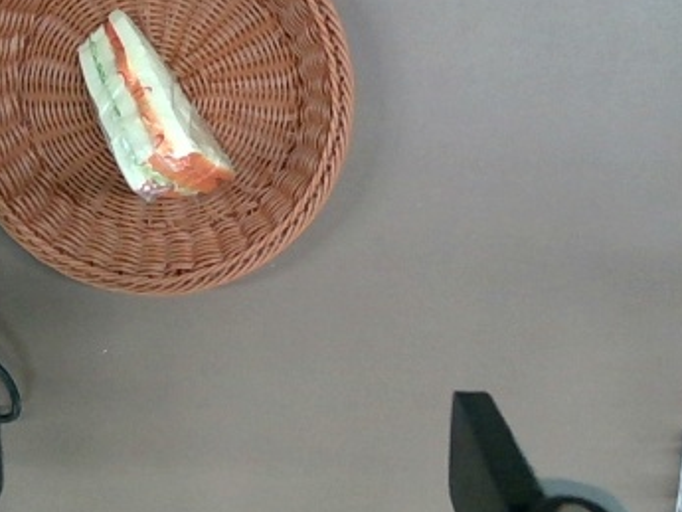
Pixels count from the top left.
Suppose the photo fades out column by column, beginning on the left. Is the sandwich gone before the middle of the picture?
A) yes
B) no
A
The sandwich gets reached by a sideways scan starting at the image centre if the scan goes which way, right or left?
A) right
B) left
B
